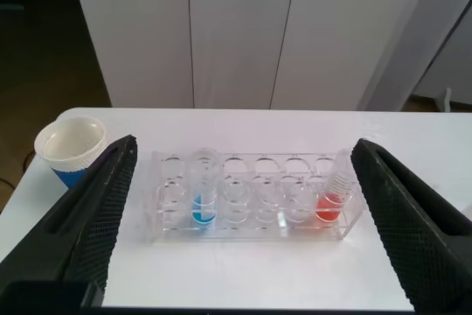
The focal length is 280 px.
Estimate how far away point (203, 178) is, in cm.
30.3
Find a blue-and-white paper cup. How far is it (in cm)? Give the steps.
Location: (72, 144)
Opposite edges: (50, 165), (96, 119)
Apparent size = √((96 − 50)² + (165 − 119)²) = 65 px
Physical size ≈ 7.6 cm
Depth = focal length × physical size / apparent size = 280 × 7.6 / 65 = 32.7 cm
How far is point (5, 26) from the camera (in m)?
2.34
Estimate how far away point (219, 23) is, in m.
1.17
